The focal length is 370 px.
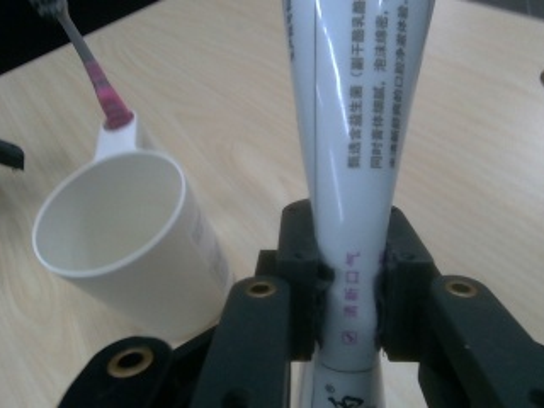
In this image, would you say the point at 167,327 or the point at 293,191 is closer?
the point at 167,327

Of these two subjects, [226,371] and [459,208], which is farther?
[459,208]

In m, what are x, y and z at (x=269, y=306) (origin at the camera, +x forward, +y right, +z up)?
(0.064, 0.000, -0.018)

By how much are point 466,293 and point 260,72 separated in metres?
0.39

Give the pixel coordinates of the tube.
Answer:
(357, 128)

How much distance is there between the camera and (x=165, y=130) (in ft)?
1.25

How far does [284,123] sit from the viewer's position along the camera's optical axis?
0.35 meters

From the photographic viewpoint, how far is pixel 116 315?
0.861ft

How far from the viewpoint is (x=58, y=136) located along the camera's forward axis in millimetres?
409

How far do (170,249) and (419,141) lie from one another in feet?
0.74

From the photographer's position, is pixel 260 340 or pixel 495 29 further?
pixel 495 29

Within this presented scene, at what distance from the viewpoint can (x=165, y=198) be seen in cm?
22.4

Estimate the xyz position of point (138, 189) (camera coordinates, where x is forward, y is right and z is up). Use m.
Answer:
(0.222, -0.077, 0.008)

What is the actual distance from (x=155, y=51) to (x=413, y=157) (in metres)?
0.36

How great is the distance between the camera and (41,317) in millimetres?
274

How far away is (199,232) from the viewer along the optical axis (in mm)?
197

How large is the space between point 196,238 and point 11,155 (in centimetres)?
23.9

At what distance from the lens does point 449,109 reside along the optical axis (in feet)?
1.05
